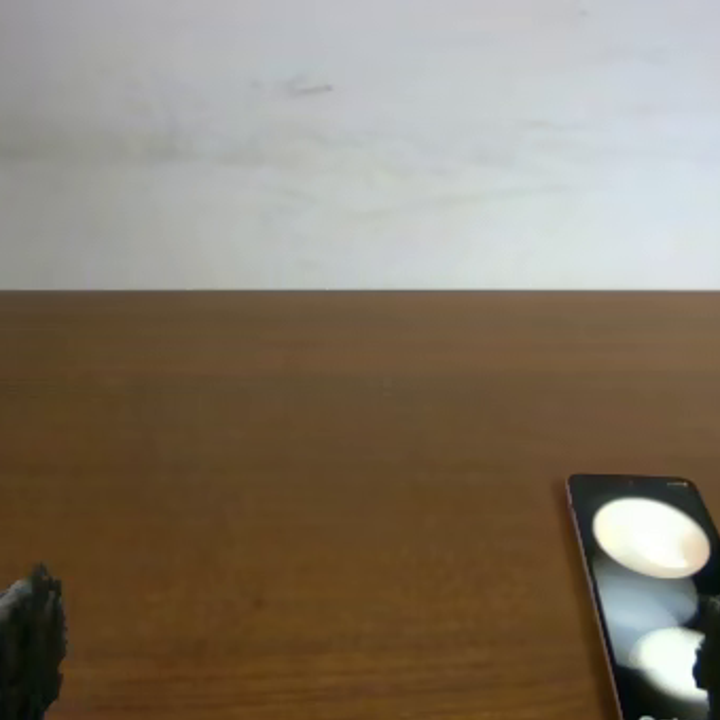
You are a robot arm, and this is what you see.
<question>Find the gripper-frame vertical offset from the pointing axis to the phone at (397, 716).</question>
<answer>down by 6.4 in</answer>
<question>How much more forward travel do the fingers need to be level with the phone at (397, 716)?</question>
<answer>4.4 in</answer>
